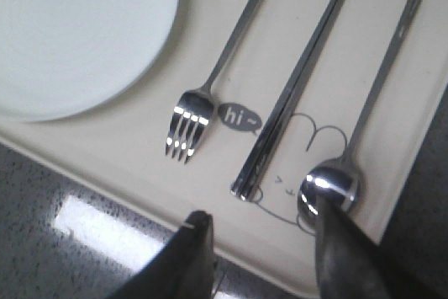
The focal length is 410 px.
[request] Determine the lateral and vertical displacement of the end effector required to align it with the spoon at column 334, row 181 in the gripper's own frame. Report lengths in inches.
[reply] 1.7 in right and 2.0 in down
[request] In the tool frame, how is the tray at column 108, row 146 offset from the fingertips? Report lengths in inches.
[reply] 4.1 in left, 1.6 in down and 6.2 in forward
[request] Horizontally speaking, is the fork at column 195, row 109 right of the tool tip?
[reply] nope
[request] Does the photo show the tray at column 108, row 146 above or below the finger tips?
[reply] above
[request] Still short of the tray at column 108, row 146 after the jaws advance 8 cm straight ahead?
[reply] yep
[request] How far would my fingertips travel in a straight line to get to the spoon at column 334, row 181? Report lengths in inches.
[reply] 5.7 in
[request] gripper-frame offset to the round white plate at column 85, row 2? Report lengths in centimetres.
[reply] 13.1 cm left, 4.8 cm up and 21.6 cm forward
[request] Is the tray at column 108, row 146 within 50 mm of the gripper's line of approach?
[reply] nope
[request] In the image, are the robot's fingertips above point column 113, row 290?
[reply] yep
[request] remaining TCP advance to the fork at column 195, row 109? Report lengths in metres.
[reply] 0.156 m
